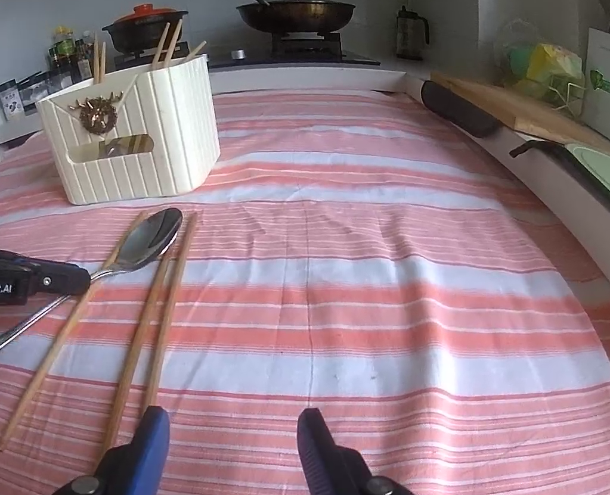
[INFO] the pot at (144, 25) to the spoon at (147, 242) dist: 887 millimetres
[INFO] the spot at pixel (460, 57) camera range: 858 millimetres
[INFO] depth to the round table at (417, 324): 201 millimetres
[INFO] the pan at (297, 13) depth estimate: 794 millimetres
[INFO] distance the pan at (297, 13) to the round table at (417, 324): 874 millimetres
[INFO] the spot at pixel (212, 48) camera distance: 1157 millimetres
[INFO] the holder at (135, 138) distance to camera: 301 millimetres
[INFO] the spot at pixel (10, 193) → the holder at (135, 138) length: 265 millimetres
